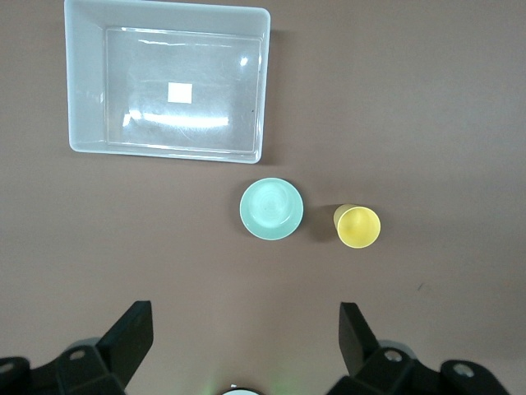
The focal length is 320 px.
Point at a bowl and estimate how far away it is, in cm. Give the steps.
Pixel: (271, 209)
Edge pixels: (239, 209), (303, 209)
Span in the image = 303 - 239 = 64 px
Actual span ≈ 12.5 cm
Distance from the camera = focal length · actual span / span in the image = 320 · 12.5 / 64 = 62.5 cm
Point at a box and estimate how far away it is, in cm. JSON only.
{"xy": [83, 83], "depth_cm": 53.9}
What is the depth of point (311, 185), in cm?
63.5
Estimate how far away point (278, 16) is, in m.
0.581
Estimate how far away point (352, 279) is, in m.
0.668
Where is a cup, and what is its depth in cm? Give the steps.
Pixel: (358, 226)
Edge pixels: (334, 226), (380, 226)
Span in the image = 380 - 334 = 46 px
Actual span ≈ 8.3 cm
Distance from the camera = focal length · actual span / span in the image = 320 · 8.3 / 46 = 57.7 cm
